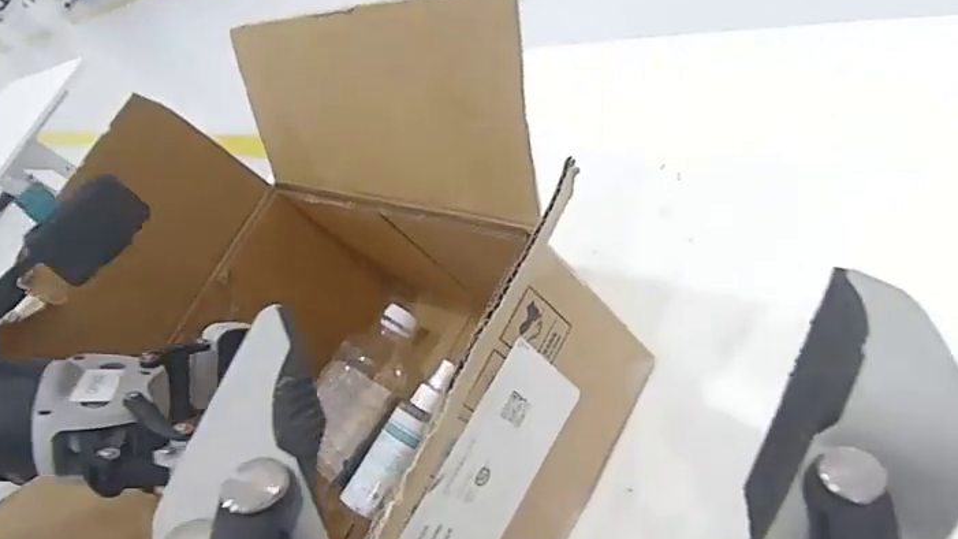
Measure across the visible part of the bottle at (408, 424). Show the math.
Physical span: about 13.6 cm
Edge pixels: (355, 511), (449, 361)
Span in the image = sqrt((449 - 355)^2 + (511 - 361)^2) = 177 px
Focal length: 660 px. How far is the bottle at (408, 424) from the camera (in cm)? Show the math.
Distance = focal length * physical span / span in the image = 660 * 13.6 / 177 = 50.7 cm
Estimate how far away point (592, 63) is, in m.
0.660
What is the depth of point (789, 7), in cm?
142.0
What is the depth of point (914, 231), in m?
0.406
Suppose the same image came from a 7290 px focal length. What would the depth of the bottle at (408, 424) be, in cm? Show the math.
Distance = focal length * physical span / span in the image = 7290 * 13.6 / 177 = 560.1 cm
